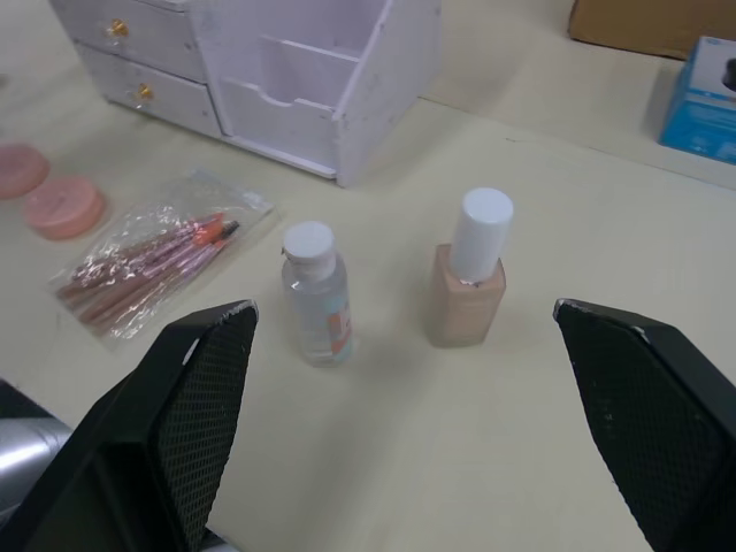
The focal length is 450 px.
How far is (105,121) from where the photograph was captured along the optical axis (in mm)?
432

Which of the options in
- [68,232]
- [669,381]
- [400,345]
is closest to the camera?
[669,381]

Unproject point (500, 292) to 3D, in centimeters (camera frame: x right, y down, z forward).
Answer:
(6.8, 1.2, 23.1)

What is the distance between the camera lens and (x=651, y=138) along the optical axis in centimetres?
39.8

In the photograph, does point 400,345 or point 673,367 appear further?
point 400,345

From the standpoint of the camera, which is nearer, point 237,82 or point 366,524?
point 366,524

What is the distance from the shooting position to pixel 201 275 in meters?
0.32

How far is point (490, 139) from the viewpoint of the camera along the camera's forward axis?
402mm

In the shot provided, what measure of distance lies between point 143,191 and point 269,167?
0.10 metres

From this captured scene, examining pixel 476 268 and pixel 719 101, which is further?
pixel 719 101

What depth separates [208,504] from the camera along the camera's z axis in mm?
72

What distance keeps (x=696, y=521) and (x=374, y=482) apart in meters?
0.19

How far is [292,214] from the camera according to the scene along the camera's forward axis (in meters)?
0.35

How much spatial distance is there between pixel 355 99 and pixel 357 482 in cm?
25.0

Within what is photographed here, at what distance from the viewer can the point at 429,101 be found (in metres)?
0.44

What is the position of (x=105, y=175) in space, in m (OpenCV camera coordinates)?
(-0.223, -0.080, 0.383)

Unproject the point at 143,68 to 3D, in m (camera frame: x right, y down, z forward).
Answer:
(-0.185, -0.167, 0.372)

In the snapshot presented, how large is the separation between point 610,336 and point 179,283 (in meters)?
0.29

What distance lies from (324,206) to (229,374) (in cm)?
28.0

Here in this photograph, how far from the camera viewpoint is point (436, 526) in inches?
8.73

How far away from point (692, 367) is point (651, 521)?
2.6 centimetres

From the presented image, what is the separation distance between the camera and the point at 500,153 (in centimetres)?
39.1

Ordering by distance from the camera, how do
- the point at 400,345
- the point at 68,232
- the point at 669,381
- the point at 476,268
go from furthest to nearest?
the point at 68,232 → the point at 400,345 → the point at 476,268 → the point at 669,381
